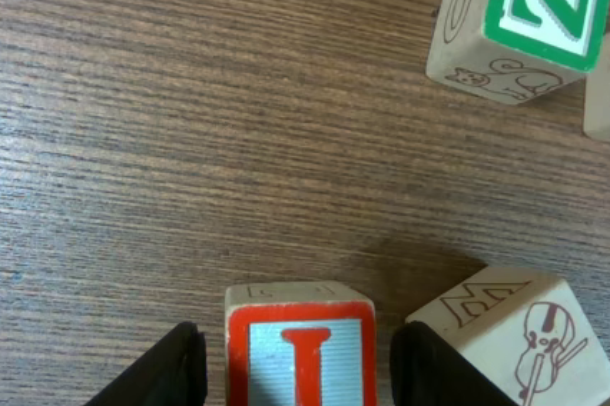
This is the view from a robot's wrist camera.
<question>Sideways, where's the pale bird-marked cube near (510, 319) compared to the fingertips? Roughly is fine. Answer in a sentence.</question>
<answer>The lateral offset of the pale bird-marked cube near (510, 319) from the gripper fingertips is 2 in to the right.</answer>
